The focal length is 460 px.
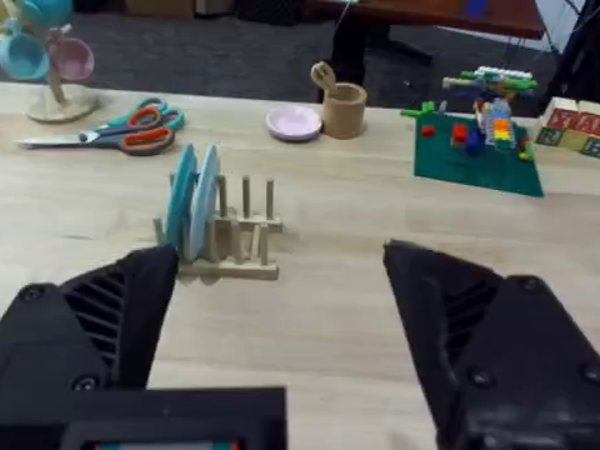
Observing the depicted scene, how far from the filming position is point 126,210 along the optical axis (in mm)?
522

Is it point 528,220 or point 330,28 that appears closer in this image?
point 528,220

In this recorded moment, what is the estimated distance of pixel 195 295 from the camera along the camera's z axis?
44.7 cm

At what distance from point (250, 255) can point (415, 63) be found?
2688mm

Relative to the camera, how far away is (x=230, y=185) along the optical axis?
565mm

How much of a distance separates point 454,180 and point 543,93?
2452 mm

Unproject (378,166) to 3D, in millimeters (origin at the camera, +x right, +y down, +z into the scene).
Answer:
(103, -78, 613)

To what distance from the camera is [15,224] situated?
49.4cm

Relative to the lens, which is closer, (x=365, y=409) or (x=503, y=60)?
(x=365, y=409)

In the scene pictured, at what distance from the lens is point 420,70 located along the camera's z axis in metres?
2.780

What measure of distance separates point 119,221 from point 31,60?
263 mm

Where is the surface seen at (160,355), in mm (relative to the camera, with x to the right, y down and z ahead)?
(-124, 116, 401)

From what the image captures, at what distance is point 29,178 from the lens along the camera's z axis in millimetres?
551

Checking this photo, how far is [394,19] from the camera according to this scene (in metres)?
1.338

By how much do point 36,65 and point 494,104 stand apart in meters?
0.599

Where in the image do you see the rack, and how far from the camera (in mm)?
(233, 244), 470 mm

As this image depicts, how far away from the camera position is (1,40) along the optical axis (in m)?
0.559

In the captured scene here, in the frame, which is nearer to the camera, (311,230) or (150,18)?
(311,230)
